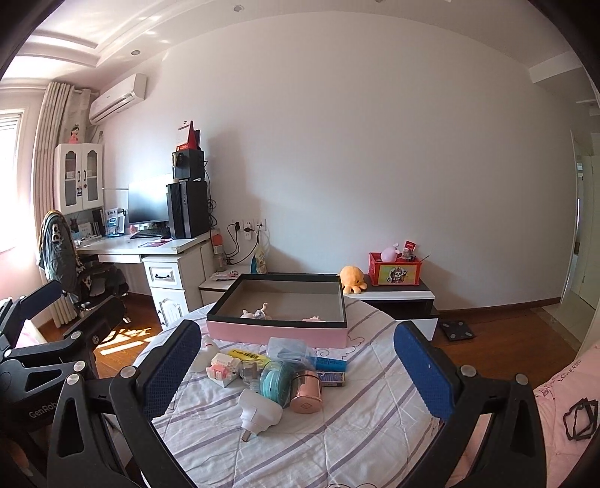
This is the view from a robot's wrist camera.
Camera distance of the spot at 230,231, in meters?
1.640

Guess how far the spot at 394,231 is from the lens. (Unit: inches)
59.2

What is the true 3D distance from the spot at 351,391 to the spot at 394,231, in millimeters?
1396

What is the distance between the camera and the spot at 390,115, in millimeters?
1294

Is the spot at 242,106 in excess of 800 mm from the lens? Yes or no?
Yes.

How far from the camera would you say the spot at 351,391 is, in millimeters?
304

